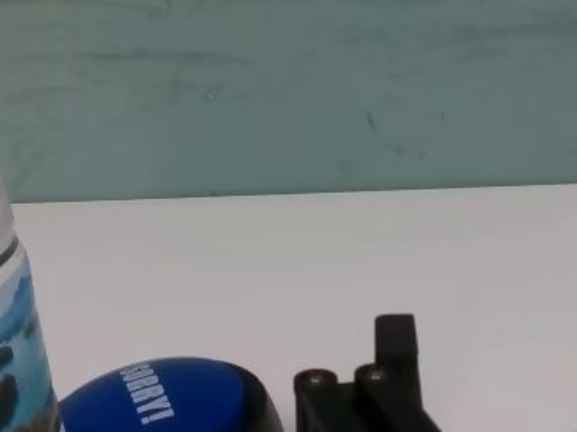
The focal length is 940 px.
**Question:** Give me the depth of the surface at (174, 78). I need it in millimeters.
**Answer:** Roughly 643 mm.

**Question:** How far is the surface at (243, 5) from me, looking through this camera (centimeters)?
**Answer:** Roughly 61.2 cm.

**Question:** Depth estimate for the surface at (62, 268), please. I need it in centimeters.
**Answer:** Roughly 57.6 cm.

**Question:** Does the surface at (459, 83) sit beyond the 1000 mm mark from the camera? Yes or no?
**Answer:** No.

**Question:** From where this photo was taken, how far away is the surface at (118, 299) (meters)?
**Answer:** Roughly 0.519 m.

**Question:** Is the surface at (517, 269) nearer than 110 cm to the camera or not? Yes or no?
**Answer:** Yes.

